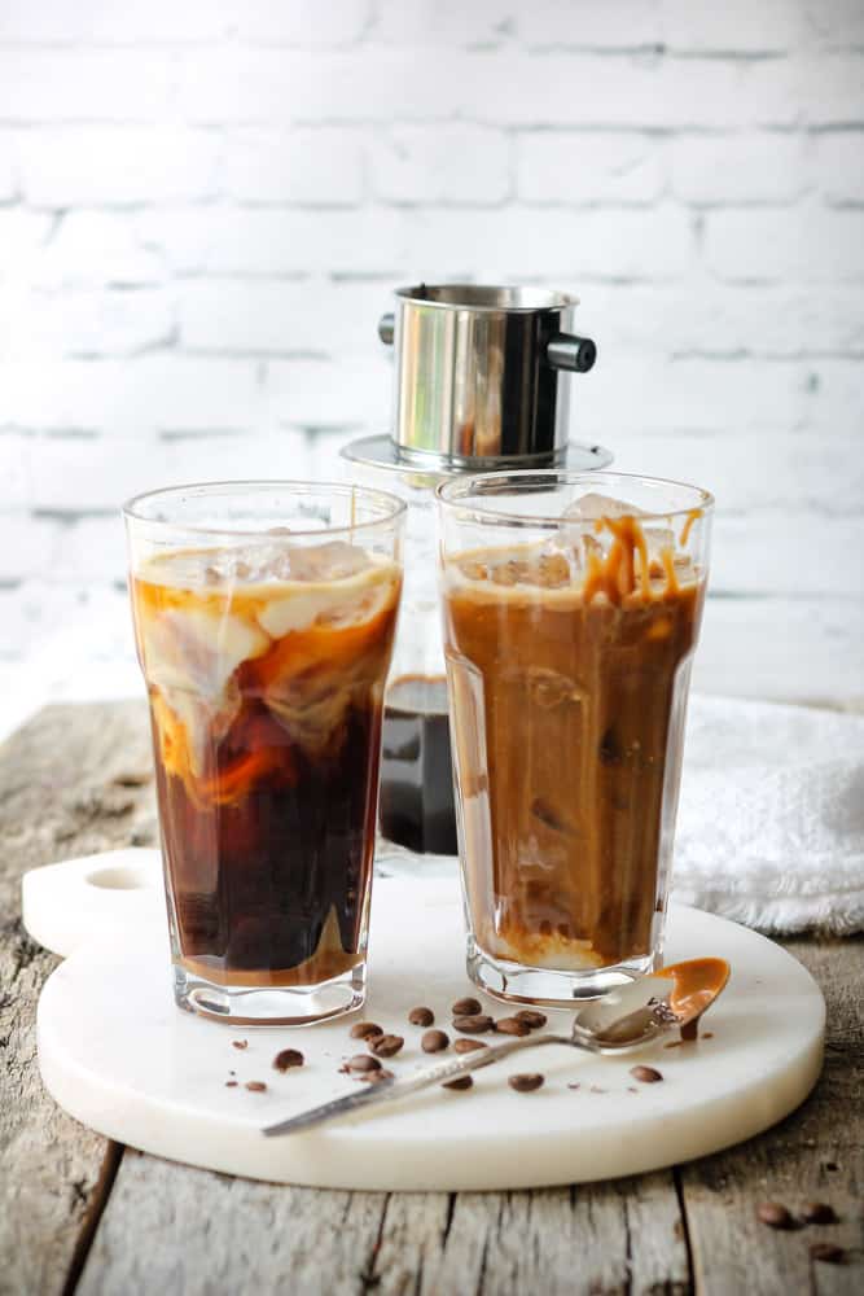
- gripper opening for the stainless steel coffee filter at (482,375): 2.7 inches
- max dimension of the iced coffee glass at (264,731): 6.1 inches
